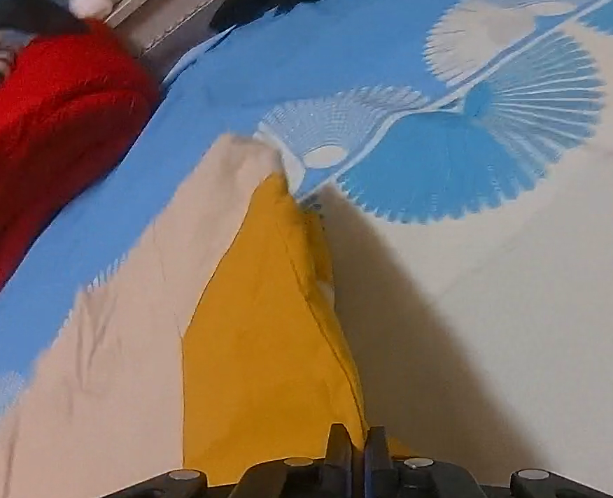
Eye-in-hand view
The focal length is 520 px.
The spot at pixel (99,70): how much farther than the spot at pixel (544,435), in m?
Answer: 0.532 meters.
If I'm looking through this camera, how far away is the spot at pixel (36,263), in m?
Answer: 0.807 meters.
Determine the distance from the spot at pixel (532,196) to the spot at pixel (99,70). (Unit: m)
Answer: 0.707 meters.
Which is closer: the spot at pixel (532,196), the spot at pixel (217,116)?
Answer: The spot at pixel (532,196).
